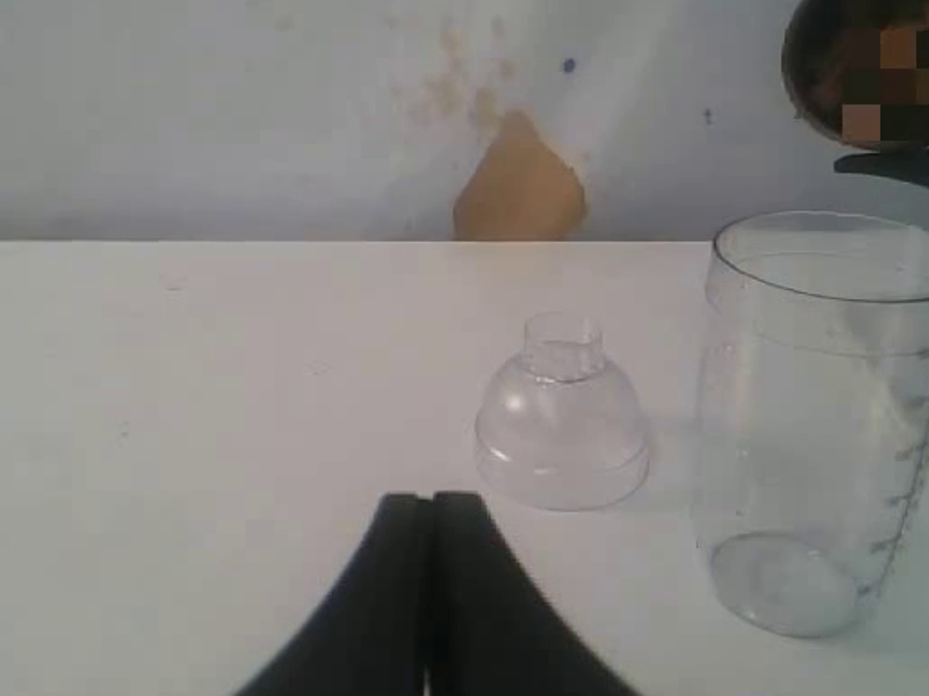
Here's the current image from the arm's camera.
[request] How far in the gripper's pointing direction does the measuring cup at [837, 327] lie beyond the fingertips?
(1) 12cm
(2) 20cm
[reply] (1) 12cm
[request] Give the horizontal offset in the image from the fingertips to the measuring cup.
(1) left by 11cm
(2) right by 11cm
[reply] (2) right by 11cm
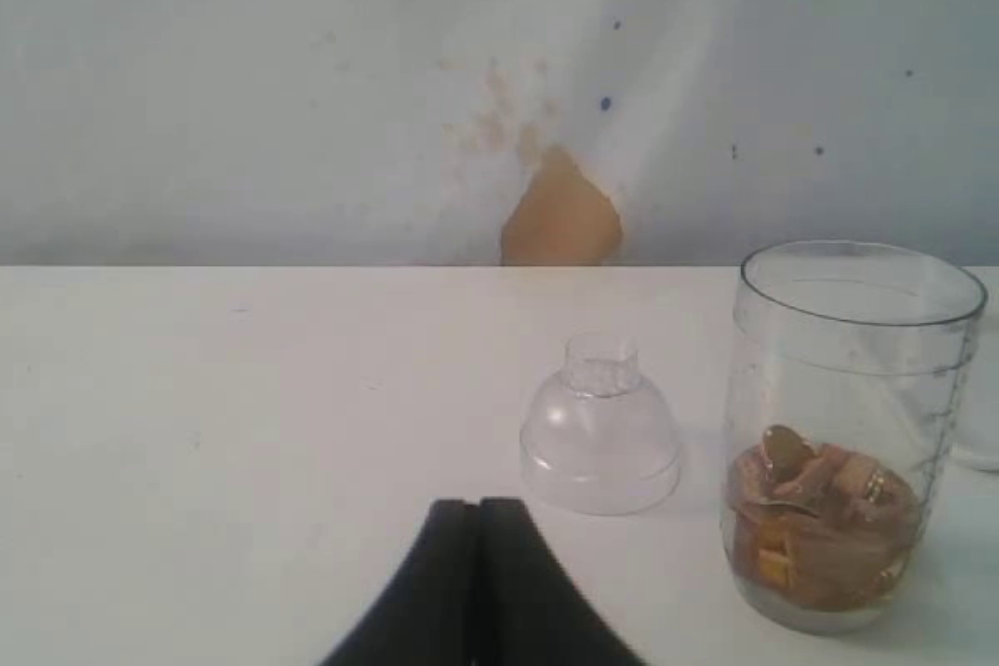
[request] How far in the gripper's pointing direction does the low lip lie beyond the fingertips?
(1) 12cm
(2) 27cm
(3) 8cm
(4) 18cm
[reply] (4) 18cm
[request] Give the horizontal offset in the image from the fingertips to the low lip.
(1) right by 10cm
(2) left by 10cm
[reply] (1) right by 10cm
